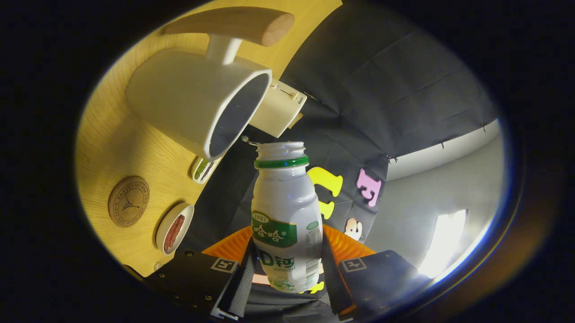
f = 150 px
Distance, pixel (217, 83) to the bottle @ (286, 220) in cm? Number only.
10.3
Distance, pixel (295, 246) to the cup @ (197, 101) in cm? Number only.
12.2
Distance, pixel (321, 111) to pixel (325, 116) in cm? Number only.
5.3
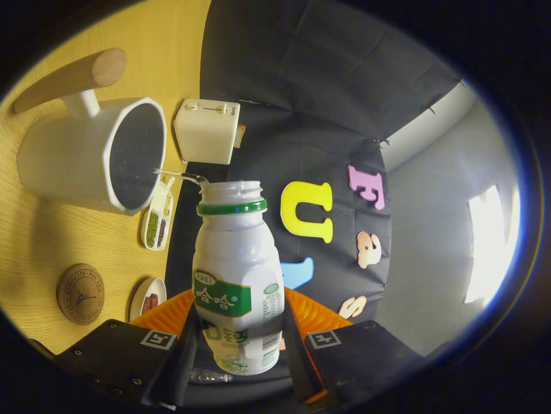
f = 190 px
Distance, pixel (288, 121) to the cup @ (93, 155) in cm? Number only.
109.2
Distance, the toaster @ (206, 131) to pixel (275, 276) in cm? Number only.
43.2
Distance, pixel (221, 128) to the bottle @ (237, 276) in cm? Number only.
42.9
